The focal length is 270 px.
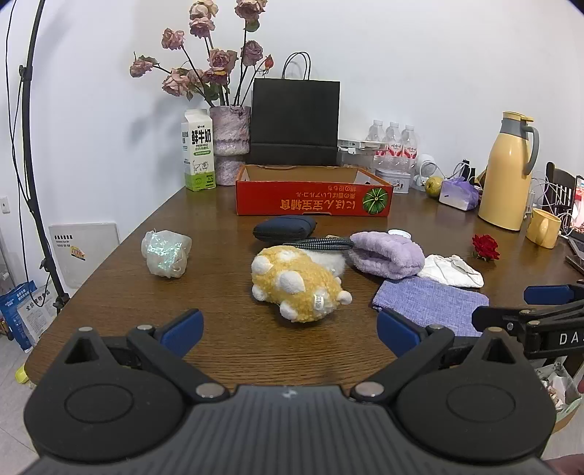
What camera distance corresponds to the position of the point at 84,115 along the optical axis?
0.725 meters

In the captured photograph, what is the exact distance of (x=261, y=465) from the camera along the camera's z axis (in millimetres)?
37

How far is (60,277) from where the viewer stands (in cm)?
98.2

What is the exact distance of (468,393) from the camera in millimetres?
49

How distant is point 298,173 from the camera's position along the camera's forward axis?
73.1 centimetres

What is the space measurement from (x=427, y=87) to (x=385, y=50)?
0.674 feet

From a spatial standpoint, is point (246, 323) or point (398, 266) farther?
point (398, 266)

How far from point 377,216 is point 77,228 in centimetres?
114.3

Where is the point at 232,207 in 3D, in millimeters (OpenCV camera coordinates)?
(-129, -79, 589)

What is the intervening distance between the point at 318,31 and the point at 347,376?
946mm

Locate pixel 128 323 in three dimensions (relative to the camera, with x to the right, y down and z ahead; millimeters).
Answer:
(-168, 83, 237)

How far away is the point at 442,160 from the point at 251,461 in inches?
43.53

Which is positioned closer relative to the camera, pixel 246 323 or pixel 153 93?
pixel 246 323

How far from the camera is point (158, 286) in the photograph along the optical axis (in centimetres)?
30.4

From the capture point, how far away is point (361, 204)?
1.802ft

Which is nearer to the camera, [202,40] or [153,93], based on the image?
[202,40]

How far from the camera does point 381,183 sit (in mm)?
592
